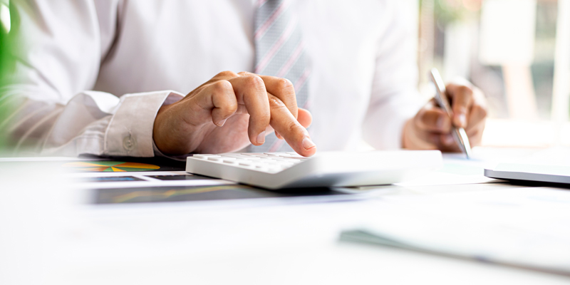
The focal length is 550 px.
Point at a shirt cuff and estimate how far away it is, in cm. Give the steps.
Location: (136, 123)
Opposite edges: (112, 155), (160, 91)
Size in the image = sqrt((160 - 112)^2 + (155 - 91)^2) = 80 px
Real size: about 7.6 cm
Distance from the camera = focal length * real size / size in the image = 550 * 7.6 / 80 = 52.2 cm
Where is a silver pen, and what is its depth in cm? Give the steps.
Location: (447, 107)
Opposite edges: (432, 68), (469, 157)
Size in the image = sqrt((469 - 432)^2 + (157 - 68)^2) = 96 px
Real size: about 11.7 cm
Distance from the camera = focal length * real size / size in the image = 550 * 11.7 / 96 = 67.0 cm
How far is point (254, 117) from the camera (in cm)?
43.9
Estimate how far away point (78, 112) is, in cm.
55.3
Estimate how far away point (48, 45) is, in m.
0.643
